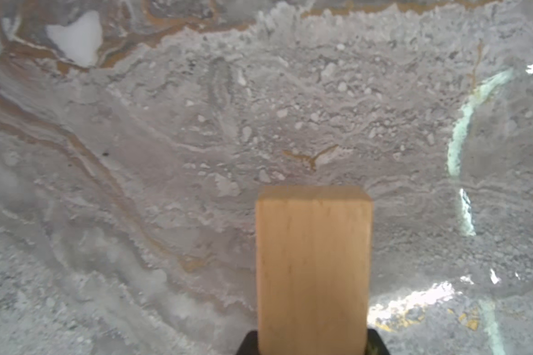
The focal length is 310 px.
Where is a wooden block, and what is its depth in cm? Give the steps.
Pixel: (311, 221)
Endpoints: (258, 317), (366, 317)
Size in pixels = 366 - 258 = 108 px
True size ≈ 2.8 cm
Distance from the camera = focal length · true size / size in pixels = 310 · 2.8 / 108 = 8.0 cm
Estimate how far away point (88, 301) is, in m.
0.128
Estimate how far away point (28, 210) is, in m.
0.124
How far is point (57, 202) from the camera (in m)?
0.124
